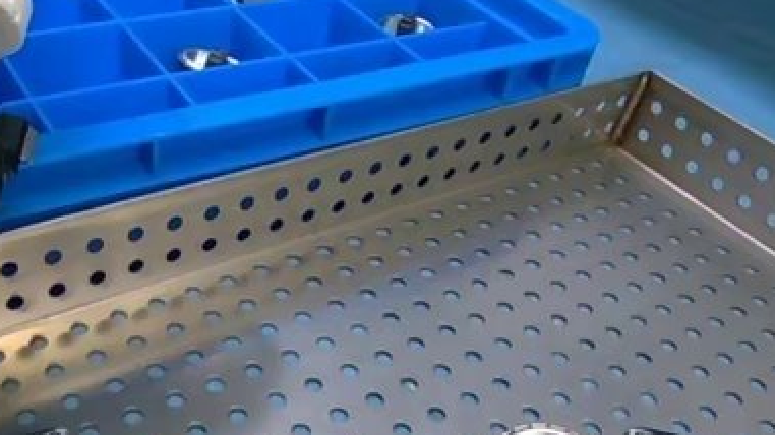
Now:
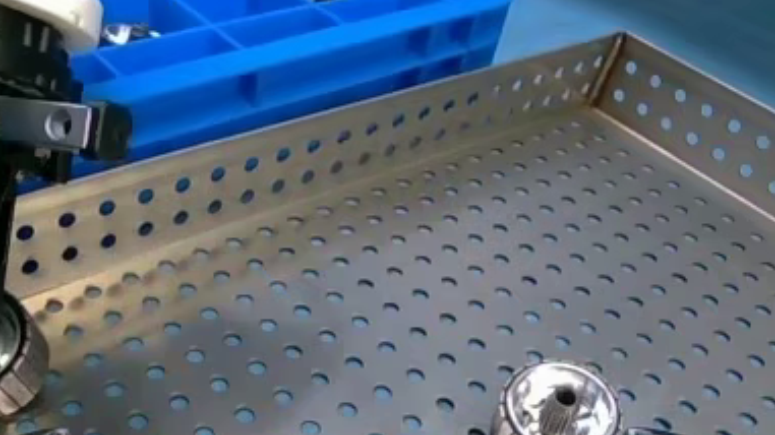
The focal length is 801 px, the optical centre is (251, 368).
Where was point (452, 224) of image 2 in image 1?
[457, 268]
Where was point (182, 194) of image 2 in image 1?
[174, 231]
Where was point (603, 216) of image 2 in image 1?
[617, 263]
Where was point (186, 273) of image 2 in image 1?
[176, 312]
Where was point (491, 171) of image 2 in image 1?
[503, 212]
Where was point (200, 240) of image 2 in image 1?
[193, 278]
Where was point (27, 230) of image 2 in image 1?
[12, 267]
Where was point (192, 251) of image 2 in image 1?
[184, 289]
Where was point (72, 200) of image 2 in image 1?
[58, 237]
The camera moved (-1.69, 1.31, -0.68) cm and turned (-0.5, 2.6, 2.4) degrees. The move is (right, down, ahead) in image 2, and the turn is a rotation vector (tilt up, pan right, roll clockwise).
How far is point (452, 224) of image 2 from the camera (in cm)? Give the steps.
Same point in image 1: (457, 268)
Lens distortion: small
Without the rotation = (457, 268) rotated by (0.5, -2.6, -2.4) degrees = (414, 254)
Shift in x = 414 - 452 = -38 px
Pixels from centre = 414 - 251 = 163 px
Depth = (focal length · move right - pixels from centre · move ahead) / shift = (801 · (-1.69) - 163 · (-0.68)) / (-38) = (-1353.69 - (-110.84)) / (-38) = -1242.85 / (-38) = 32.7 cm
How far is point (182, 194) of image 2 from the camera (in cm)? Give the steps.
Same point in image 1: (174, 231)
Lens distortion: small
Without the rotation = (174, 231) rotated by (0.5, -2.6, -2.4) degrees = (131, 227)
Shift in x = 131 - 182 = -51 px
Pixels from centre = 131 - 251 = -120 px
Depth = (focal length · move right - pixels from centre · move ahead) / shift = (801 · (-1.69) - (-120) · (-0.68)) / (-51) = (-1353.69 - 81.6) / (-51) = -1435.29 / (-51) = 28.1 cm
